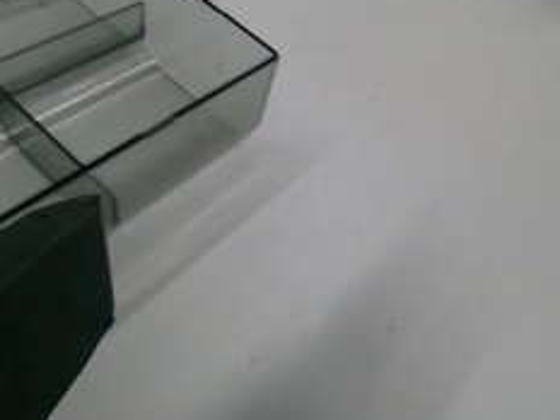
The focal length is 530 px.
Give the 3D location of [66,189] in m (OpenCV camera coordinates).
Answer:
(-0.048, -0.005, 0.121)

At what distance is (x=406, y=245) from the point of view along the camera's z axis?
188 millimetres

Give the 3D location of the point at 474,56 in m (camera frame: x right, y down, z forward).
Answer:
(0.099, -0.078, 0.256)

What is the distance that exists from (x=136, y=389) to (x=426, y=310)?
9.3 centimetres

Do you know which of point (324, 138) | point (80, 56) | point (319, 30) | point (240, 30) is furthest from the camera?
point (319, 30)

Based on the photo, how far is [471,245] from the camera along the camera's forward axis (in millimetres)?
193

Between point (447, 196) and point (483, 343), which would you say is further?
point (447, 196)

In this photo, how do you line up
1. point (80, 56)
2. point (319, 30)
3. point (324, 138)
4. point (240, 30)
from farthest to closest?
point (319, 30) → point (324, 138) → point (80, 56) → point (240, 30)

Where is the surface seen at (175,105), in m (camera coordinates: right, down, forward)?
(-0.039, -0.039, 0.197)

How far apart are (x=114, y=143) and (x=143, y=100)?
0.075ft

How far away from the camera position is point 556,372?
0.171m

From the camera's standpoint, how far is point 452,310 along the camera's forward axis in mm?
177

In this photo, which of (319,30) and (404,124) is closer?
(404,124)

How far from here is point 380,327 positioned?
169 mm

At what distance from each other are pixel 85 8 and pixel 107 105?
0.175 ft

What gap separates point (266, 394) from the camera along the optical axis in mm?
152

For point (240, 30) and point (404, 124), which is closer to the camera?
point (240, 30)

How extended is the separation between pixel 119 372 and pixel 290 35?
0.526 ft

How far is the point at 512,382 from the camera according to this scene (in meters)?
0.167

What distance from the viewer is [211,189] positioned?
185mm

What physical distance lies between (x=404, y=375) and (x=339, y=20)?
0.169 meters

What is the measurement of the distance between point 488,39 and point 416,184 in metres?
0.118

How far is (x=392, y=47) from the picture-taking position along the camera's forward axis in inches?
9.71
